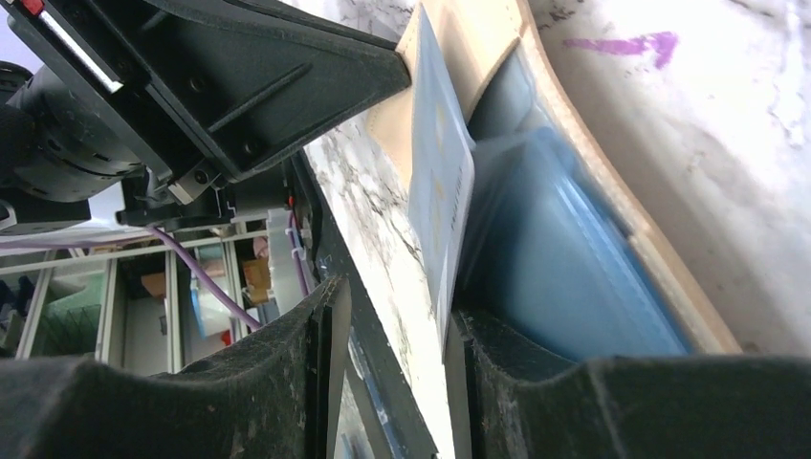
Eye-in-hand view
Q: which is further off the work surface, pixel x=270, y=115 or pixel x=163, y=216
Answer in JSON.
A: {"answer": "pixel x=163, y=216"}
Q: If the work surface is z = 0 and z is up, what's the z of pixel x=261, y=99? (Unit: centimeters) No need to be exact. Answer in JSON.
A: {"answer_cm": 6}
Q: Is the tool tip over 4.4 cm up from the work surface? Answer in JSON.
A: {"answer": false}
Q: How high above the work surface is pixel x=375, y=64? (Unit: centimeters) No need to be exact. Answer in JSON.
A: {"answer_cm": 2}
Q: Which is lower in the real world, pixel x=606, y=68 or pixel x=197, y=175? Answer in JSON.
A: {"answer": "pixel x=606, y=68"}
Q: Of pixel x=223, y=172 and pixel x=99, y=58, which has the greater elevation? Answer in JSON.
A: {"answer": "pixel x=99, y=58"}
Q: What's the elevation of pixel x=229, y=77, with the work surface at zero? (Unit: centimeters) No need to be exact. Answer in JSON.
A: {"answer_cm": 7}
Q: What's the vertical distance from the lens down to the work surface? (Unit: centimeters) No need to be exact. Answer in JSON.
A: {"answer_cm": 7}
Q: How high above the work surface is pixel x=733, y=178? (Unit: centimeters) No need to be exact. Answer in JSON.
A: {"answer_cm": 0}
